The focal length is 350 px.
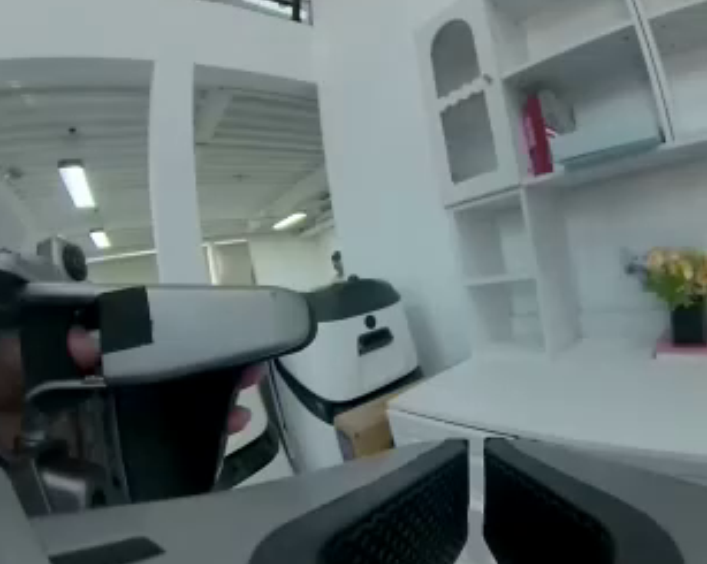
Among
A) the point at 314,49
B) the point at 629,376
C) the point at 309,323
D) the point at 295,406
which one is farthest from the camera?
the point at 314,49

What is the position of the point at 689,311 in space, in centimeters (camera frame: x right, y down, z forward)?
(76.8, 8.4, 55.7)

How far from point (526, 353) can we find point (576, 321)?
0.204m

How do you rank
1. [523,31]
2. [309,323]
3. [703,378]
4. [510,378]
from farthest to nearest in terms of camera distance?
1. [523,31]
2. [510,378]
3. [703,378]
4. [309,323]

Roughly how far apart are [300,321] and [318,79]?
2353 millimetres

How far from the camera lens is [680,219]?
0.653 metres

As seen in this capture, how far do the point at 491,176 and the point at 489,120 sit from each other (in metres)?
0.166

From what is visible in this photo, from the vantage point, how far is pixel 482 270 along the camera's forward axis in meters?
1.123

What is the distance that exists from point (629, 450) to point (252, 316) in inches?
22.75

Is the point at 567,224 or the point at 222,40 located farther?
the point at 222,40

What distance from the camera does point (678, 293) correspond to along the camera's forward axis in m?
0.537

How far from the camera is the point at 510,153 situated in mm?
842

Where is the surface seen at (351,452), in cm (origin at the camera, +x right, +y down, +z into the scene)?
(-2.8, 49.0, 99.3)

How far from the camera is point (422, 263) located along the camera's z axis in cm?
155.5

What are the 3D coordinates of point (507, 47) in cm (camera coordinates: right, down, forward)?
(41.9, -73.3, 86.5)

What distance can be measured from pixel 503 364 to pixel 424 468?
0.965 m

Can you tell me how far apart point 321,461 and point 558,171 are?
126.0cm

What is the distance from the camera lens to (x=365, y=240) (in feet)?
6.250

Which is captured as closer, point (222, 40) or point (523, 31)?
point (523, 31)

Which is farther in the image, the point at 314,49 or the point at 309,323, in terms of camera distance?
the point at 314,49

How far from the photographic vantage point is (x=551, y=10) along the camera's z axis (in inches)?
33.08

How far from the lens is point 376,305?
1360mm

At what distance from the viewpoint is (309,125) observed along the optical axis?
2802mm
